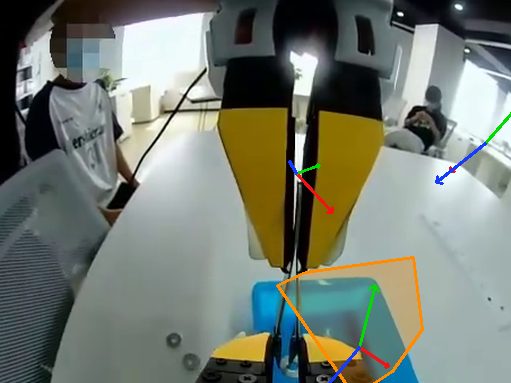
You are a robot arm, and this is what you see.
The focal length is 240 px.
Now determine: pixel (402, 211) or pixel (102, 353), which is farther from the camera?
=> pixel (402, 211)
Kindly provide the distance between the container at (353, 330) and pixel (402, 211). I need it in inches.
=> 12.1 inches
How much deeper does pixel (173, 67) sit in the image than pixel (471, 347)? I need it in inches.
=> 141.2 inches
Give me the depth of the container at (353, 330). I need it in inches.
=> 7.8 inches
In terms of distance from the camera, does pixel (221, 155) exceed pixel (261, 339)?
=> yep
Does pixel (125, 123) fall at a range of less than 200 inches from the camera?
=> yep
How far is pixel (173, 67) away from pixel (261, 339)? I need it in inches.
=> 180.8 inches
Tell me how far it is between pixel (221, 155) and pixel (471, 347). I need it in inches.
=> 24.7 inches
